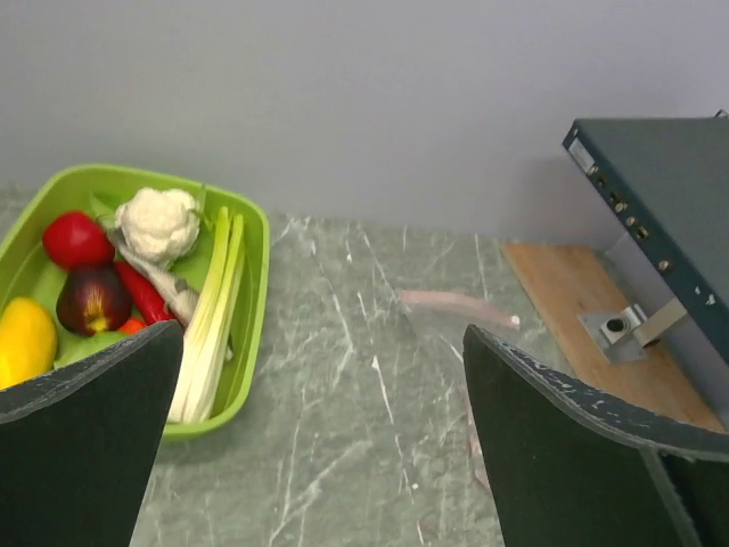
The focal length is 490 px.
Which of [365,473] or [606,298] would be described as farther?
[606,298]

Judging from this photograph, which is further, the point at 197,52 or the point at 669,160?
the point at 669,160

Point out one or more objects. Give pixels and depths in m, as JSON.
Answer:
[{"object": "lime-green plastic tray", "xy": [145, 173], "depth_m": 0.638}, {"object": "small toy vegetables", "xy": [139, 291], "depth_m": 0.559}]

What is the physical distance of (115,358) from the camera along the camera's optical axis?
10.5cm

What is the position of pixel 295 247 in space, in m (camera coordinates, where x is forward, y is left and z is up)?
(0.758, 0.107, 0.039)

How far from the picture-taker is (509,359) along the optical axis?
0.112 metres

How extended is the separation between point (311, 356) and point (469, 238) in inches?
16.98

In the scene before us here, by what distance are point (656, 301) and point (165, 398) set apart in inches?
39.82

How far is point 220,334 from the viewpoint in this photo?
0.525 metres

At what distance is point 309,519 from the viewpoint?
1.645 ft

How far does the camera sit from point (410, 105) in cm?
70.4

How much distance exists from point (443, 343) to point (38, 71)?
63.2 cm

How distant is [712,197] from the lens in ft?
2.041

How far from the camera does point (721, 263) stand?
0.549m

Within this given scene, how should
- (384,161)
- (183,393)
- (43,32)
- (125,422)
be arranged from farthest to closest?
(384,161) > (43,32) > (183,393) > (125,422)

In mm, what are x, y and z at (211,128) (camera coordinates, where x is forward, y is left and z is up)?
(666, 211, 199)

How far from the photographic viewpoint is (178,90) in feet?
2.026

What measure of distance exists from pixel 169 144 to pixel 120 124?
66mm
